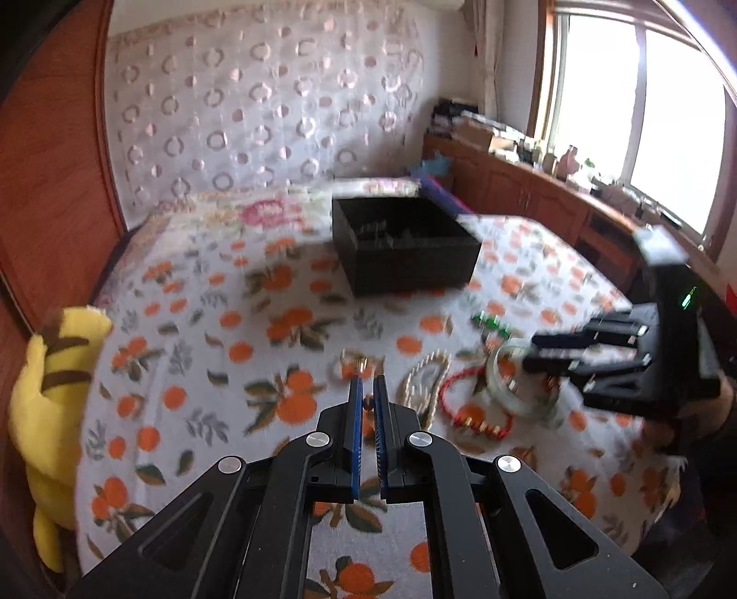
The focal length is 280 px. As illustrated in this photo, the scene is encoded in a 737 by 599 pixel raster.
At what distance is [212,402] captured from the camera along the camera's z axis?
0.567 feet

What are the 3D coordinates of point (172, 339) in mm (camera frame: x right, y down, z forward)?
(-175, 23, 209)

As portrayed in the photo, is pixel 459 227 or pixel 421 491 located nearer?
pixel 421 491

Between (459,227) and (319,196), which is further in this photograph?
(319,196)

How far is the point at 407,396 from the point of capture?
19.2 centimetres

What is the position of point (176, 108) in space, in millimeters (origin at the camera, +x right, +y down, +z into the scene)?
(-1267, -1357, 1170)

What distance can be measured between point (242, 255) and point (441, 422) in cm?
27.8

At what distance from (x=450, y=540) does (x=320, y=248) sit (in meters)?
0.320

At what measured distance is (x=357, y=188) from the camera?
4.133 feet

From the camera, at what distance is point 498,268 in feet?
1.070

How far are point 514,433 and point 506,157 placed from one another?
177.9 centimetres

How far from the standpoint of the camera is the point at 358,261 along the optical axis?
234 millimetres

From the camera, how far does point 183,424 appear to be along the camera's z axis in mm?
156

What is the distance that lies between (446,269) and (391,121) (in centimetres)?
208.4

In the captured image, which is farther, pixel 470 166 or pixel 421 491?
pixel 470 166

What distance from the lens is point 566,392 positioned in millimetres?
194

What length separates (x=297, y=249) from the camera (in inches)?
12.70
